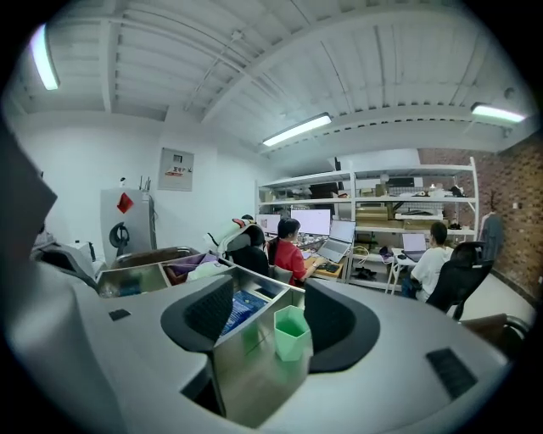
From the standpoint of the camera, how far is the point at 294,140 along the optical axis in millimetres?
2581

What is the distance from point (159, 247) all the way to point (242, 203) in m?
1.701

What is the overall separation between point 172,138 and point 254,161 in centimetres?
185.1

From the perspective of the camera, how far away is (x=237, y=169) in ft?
8.395

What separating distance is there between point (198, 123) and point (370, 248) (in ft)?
10.944

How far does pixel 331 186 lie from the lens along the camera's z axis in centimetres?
362.5

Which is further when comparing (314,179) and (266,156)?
(266,156)

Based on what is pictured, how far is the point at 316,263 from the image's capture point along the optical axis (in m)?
1.107

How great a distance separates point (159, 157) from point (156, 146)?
0.166m

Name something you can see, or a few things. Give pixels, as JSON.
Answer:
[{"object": "small green cup", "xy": [292, 332]}]

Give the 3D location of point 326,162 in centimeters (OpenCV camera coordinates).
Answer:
(144.7, -131.8, 285.7)

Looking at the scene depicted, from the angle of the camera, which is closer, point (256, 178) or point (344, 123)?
point (344, 123)

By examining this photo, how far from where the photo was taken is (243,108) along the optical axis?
166.3 cm

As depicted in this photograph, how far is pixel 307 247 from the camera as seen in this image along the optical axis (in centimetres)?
159.2

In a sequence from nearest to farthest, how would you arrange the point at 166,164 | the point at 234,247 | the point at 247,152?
the point at 234,247 → the point at 166,164 → the point at 247,152

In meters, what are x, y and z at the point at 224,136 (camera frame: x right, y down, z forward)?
(-0.843, -1.562, 2.235)

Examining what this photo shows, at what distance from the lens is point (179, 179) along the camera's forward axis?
5.072 feet

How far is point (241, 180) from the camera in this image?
103.91 inches
